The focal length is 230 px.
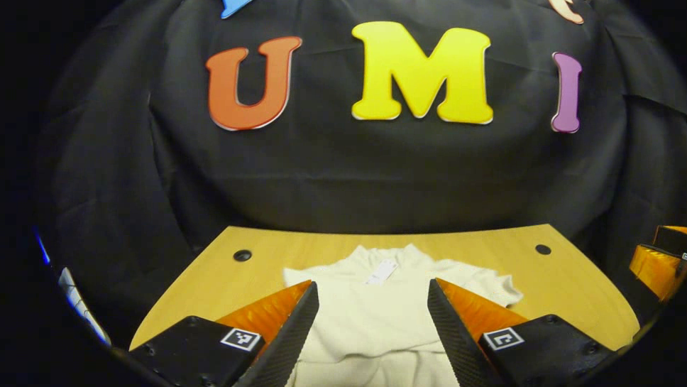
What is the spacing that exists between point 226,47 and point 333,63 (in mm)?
338

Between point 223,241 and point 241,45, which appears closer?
point 241,45

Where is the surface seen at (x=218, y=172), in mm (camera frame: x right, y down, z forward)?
(-352, -63, 563)

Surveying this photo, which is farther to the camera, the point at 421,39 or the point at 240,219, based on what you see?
the point at 240,219

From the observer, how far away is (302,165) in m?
0.518

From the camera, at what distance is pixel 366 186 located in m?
0.514

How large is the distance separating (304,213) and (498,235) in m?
0.560

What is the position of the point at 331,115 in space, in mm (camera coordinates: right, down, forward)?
(-31, -191, 466)

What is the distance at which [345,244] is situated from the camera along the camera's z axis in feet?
1.829

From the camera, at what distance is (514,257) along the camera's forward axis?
458 mm

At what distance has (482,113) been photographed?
0.410 metres

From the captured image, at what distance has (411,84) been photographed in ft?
1.352

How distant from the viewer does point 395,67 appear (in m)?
0.399

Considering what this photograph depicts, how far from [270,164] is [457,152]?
1.458ft

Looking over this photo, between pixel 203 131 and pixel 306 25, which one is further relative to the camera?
pixel 203 131

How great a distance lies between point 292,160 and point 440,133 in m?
0.347

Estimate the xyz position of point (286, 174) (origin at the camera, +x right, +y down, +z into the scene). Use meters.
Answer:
(-0.138, -0.051, 0.532)

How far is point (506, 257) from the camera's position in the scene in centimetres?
46.8

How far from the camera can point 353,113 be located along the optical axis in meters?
0.455

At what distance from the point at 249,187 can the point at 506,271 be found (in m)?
0.700

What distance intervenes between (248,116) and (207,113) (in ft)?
0.490
